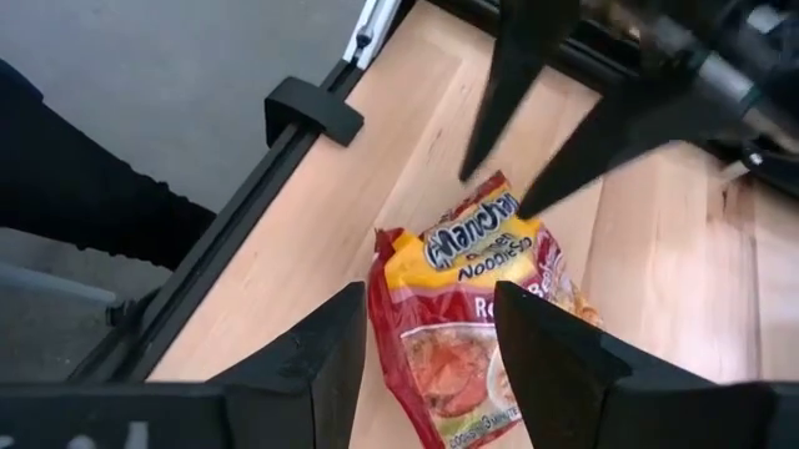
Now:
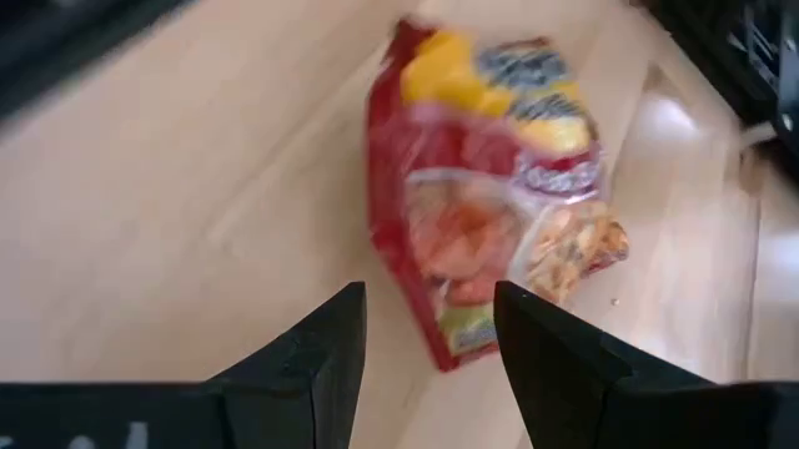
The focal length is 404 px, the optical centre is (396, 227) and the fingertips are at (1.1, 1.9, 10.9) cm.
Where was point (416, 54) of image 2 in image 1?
[391, 251]
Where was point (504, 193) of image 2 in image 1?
[469, 332]
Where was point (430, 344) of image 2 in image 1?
out of view
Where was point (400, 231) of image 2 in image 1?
[403, 370]
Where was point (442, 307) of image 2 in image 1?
[439, 420]
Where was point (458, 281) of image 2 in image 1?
[450, 396]
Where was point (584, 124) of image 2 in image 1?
[531, 253]
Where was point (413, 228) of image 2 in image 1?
[412, 367]
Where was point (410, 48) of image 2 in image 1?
[387, 245]
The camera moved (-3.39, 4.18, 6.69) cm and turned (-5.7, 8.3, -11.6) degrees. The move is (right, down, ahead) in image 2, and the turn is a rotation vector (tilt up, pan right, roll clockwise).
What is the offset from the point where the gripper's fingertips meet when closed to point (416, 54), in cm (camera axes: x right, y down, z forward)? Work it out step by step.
Match in image 1: (391, 251)
Lens distortion: small
Without the rotation = (391, 251) rotated by (5.7, -8.3, 11.6) degrees = (332, 204)
Shift in y = 204 - 54 = 150 px
Pixels from centre = 204 - 227 = -23 px
Depth = (focal length * move down - pixels from centre * move ahead) / shift = (404 * 4.18 - (-23) * 6.69) / 150 = (1688.72 - (-153.87)) / 150 = 1842.59 / 150 = 12.3 cm
Right of the camera = (x - centre x) * depth / focal length = (416 - 396) * 12.3 / 404 = 0.6 cm
Down from the camera = (y - centre y) * depth / focal length = (54 - 227) * 12.3 / 404 = -5.3 cm
From the fingertips = (right, down, depth) - fingertips = (0.6, -5.3, 12.3) - (1.1, 1.9, 10.9) = (-0.5, -7.2, 1.4) cm
Is that point where the fingertips would close? no
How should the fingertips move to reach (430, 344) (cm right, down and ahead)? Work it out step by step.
Match in image 1: out of view, so can't triangulate
Depth by eye ≈ 12.3 cm
Right of the camera = (x - centre x) * depth / focal length = (430 - 396) * 12.3 / 404 = 1.0 cm
Down from the camera = (y - centre y) * depth / focal length = (344 - 227) * 12.3 / 404 = 3.6 cm
From the fingertips = (right, down, depth) - fingertips = (1.0, 3.6, 12.3) - (1.1, 1.9, 10.9) = (-0.1, 1.7, 1.4) cm
Is that point where the fingertips would close? no
